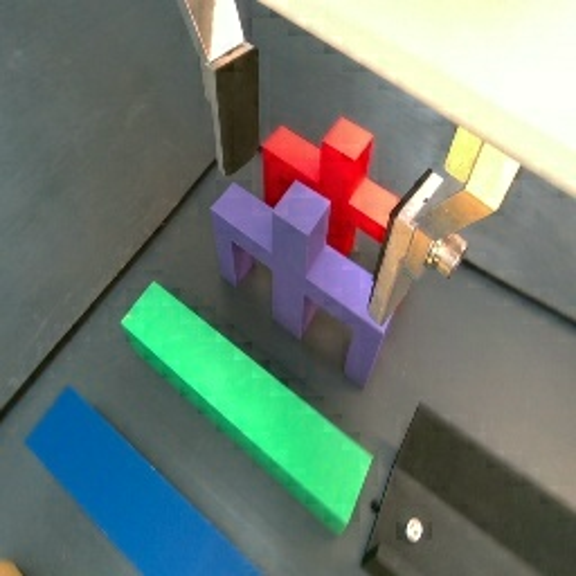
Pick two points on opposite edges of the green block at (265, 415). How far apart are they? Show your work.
Real size ≈ 19.8 cm
Edges: (137, 300), (356, 497)
Size in the image = √((356 - 137)² + (497 - 300)²) = 295 px
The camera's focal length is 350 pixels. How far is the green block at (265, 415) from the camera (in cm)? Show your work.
Distance = focal length × real size / size in the image = 350 × 19.8 / 295 = 23.5 cm
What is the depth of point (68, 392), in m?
0.249
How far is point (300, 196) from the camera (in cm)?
24.8
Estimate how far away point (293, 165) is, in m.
0.313
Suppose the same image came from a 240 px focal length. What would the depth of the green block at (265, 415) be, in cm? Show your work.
Distance = focal length × real size / size in the image = 240 × 19.8 / 295 = 16.1 cm
